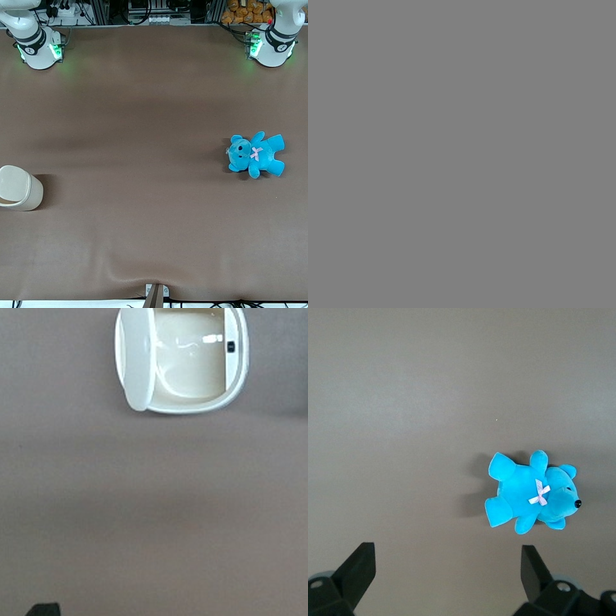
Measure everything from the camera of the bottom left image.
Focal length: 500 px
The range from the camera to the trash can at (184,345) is 61.0 centimeters.
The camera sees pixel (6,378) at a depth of 66.6 centimeters.
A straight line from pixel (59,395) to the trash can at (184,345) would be 17.3 centimeters long.
